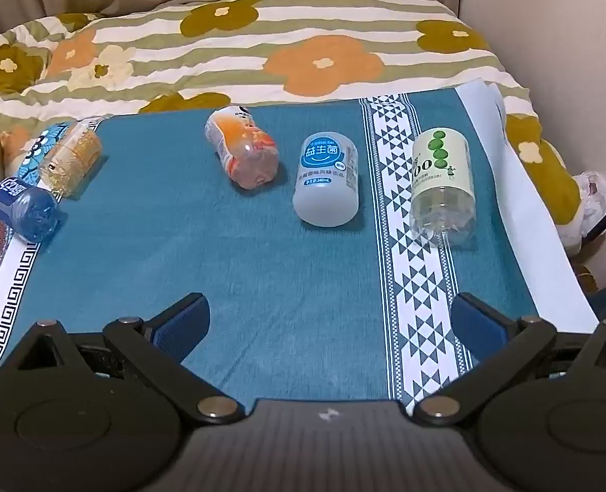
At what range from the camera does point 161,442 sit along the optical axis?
0.161 ft

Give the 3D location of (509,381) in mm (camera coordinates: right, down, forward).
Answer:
(39, 27, 61)

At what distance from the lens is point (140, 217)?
39.5 centimetres

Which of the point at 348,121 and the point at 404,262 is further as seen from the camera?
the point at 348,121

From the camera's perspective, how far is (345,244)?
14.09 inches

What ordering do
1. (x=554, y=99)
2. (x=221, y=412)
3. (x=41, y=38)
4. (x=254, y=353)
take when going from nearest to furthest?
(x=221, y=412), (x=254, y=353), (x=554, y=99), (x=41, y=38)

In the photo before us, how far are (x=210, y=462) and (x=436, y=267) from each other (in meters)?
0.321

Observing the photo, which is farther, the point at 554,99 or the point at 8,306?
the point at 554,99

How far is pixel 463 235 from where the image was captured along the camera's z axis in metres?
0.336

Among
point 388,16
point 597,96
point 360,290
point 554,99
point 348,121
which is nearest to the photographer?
point 360,290

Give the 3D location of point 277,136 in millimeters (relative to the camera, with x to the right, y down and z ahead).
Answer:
(-32, -133, 448)

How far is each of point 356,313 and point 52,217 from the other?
36.3cm

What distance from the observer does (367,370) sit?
29.1cm

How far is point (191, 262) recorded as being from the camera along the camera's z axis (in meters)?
0.360

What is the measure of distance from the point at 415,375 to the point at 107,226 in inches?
13.89

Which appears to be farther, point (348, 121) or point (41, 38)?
point (41, 38)

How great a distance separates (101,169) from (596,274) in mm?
1034

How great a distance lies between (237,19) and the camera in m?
0.995

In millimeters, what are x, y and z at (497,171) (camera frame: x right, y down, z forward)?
(202, -75, 351)

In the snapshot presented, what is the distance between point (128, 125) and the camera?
490 millimetres

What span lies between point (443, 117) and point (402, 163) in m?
0.110

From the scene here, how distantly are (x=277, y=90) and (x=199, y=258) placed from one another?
1.887ft

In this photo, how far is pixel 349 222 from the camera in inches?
14.62
